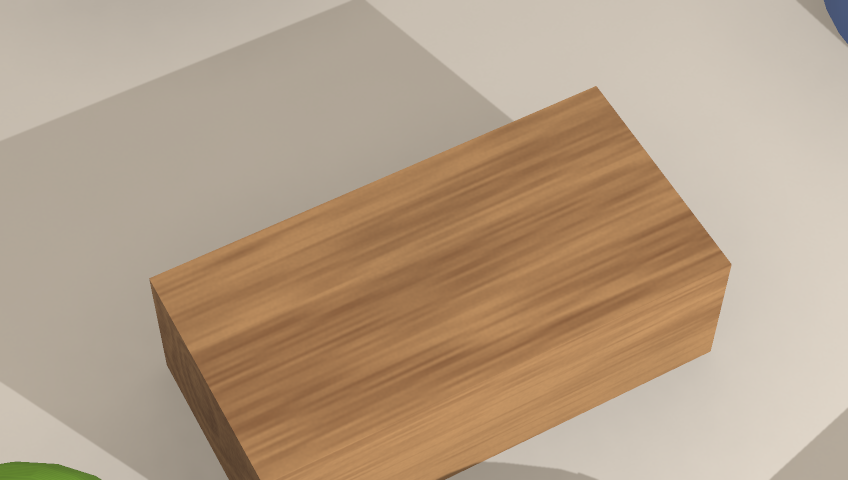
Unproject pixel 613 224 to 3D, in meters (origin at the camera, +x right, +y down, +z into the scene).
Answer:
(0.038, -0.003, 0.391)

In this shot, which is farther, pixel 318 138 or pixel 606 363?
pixel 318 138

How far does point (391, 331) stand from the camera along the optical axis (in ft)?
1.24

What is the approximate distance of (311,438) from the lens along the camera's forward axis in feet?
1.19

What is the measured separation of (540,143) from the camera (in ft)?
1.32

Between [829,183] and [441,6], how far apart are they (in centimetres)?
10.2

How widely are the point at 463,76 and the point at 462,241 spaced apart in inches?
3.05

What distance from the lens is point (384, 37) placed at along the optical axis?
1.518 ft

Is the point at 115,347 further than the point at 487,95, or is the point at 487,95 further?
the point at 487,95

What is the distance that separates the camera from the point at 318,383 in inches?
14.57

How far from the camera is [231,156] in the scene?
0.44 m

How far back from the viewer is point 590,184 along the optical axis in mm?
397

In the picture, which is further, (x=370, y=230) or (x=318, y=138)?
(x=318, y=138)

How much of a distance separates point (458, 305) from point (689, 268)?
47mm

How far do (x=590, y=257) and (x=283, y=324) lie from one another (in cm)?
6.3

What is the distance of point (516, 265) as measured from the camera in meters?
0.39

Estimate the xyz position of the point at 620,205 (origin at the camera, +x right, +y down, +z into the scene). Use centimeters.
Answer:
(4.0, -0.7, 39.4)
